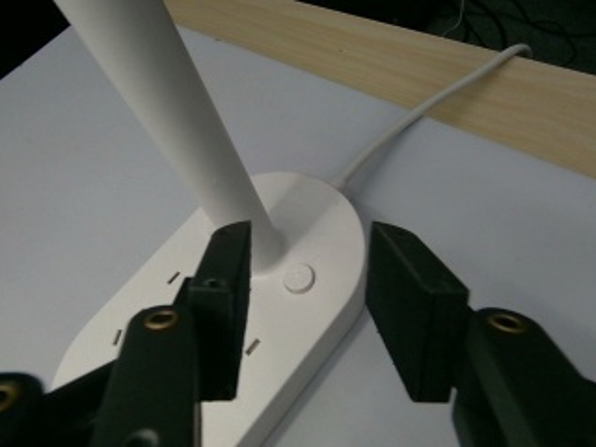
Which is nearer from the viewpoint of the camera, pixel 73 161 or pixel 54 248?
pixel 54 248

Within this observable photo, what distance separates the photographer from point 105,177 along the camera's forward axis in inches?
11.57

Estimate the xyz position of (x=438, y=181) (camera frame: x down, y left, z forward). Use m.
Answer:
(-0.023, -0.078, 0.231)

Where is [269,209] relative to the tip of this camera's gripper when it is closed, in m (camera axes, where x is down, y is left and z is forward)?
(-0.014, 0.016, 0.095)

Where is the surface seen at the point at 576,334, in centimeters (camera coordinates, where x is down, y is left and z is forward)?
(4.6, -11.6, 17.6)

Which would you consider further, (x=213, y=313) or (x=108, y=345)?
(x=108, y=345)

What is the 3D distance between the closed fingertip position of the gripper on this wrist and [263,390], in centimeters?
7.9

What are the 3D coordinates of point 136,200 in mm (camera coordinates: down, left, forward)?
(-16, 112, 274)

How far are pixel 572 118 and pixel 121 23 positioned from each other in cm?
26.4

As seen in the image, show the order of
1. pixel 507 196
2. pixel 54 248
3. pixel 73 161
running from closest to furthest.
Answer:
pixel 507 196 → pixel 54 248 → pixel 73 161

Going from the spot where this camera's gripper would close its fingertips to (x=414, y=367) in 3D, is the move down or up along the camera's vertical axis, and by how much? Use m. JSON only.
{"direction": "down", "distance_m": 0.022}

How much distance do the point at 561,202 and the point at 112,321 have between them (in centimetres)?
23.0

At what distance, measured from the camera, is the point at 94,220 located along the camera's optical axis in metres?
0.273

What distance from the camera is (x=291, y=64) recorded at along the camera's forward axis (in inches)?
13.58

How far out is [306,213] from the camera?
0.662ft

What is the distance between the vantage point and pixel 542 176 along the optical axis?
0.218 m

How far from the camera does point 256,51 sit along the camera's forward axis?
0.366 metres

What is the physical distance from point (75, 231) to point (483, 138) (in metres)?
0.268

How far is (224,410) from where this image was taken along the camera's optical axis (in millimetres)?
161

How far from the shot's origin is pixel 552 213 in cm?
20.7

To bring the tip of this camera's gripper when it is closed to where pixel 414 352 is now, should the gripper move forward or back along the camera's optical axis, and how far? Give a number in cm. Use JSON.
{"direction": "back", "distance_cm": 3.2}

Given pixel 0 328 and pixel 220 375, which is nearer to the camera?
pixel 220 375

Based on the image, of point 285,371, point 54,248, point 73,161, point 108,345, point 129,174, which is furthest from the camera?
point 73,161

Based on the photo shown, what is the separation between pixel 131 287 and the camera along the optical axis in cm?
20.1

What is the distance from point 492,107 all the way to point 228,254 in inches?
9.74

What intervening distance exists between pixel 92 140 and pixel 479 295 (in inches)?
11.83

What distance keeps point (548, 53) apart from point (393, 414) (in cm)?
140.0
